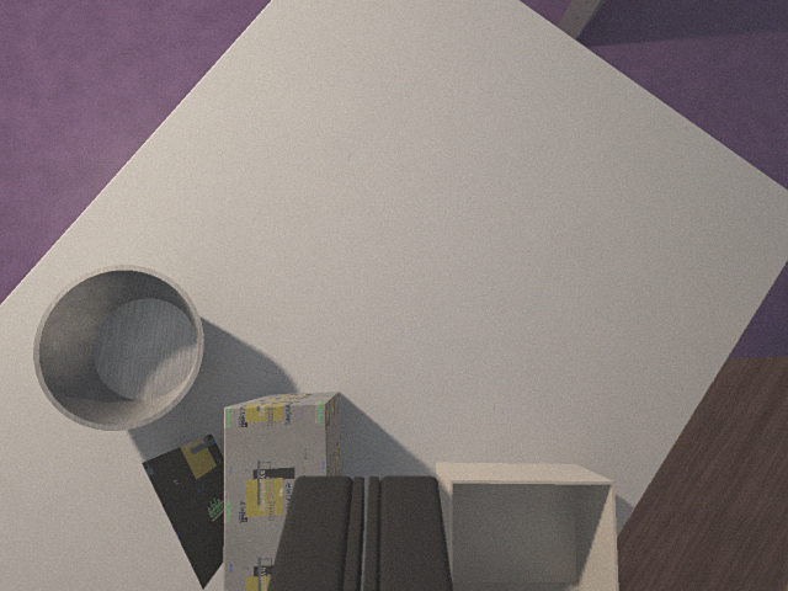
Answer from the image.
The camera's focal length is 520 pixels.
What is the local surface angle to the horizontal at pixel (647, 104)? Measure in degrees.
0
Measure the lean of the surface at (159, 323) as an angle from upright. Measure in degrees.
90
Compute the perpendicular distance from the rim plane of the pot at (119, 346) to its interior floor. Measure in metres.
0.049
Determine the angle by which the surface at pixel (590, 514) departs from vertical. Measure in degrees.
0
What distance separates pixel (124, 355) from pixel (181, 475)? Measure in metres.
0.153
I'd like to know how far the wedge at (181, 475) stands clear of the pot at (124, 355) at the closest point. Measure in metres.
0.028
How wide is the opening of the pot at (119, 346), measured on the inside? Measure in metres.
0.122
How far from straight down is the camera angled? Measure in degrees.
9
